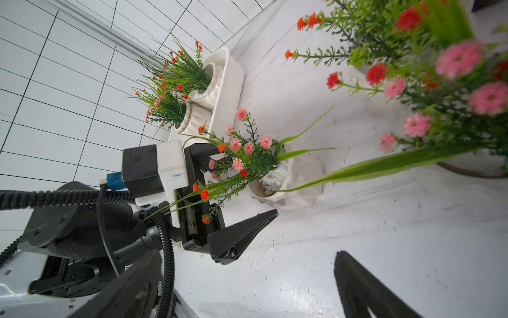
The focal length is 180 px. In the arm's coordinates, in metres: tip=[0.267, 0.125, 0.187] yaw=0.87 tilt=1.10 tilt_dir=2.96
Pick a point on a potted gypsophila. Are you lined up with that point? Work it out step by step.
Potted gypsophila: at (452, 91)
Spot straight below the gripper: (350, 252)
Offset right in the picture ~ 0.098 m
Offset up in the picture ~ 0.068 m
Picture right, in the arm's axes = (cos(yaw), sin(yaw)) = (cos(0.87), sin(0.87)) = (0.645, 0.764)
Picture up, in the arm's axes = (-sin(yaw), cos(yaw)) = (-0.764, 0.645)
Move = offset right * picture right + offset up * picture up = 0.098 * (0.645, 0.764) + 0.068 * (-0.764, 0.645) = (0.011, 0.119) m
Goal = tip + move = (0.267, 0.125) + (0.011, 0.119) = (0.278, 0.244) m
Length of the move = sqrt(0.011**2 + 0.119**2) = 0.120 m
Lined up (within 0.02 m)? 0.120 >= 0.02, so no
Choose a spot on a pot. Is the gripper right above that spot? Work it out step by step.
Pot: at (304, 166)
Spot straight below the gripper: (350, 252)
Offset right in the picture ~ -0.016 m
Offset up in the picture ~ 0.089 m
Picture right, in the arm's axes = (cos(yaw), sin(yaw)) = (cos(0.87), sin(0.87)) = (0.645, 0.764)
Picture up, in the arm's axes = (-sin(yaw), cos(yaw)) = (-0.764, 0.645)
Move = offset right * picture right + offset up * picture up = -0.016 * (0.645, 0.764) + 0.089 * (-0.764, 0.645) = (-0.078, 0.045) m
Goal = tip + move = (0.267, 0.125) + (-0.078, 0.045) = (0.189, 0.170) m
Length of the move = sqrt((-0.078)**2 + 0.045**2) = 0.090 m
Lined up (within 0.02 m)? 0.090 >= 0.02, so no
